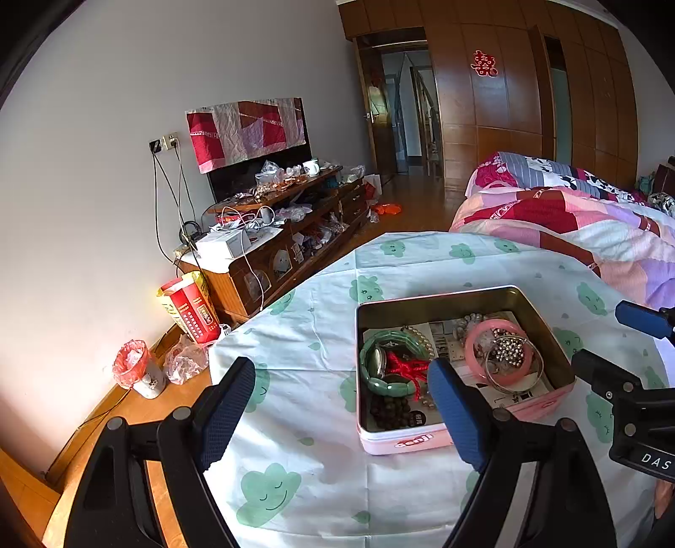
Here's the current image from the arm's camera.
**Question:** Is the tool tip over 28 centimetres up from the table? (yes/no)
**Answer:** no

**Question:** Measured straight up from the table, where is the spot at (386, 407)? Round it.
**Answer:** roughly 2 centimetres

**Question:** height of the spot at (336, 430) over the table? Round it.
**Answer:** roughly 0 centimetres

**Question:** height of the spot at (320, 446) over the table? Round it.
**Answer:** roughly 0 centimetres

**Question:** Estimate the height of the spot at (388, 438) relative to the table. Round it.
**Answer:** roughly 3 centimetres

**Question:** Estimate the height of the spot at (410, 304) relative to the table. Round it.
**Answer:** roughly 3 centimetres

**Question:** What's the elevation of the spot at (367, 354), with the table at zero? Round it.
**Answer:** roughly 4 centimetres

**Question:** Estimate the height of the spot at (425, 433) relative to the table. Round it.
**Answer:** roughly 4 centimetres

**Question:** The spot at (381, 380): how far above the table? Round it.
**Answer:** roughly 4 centimetres

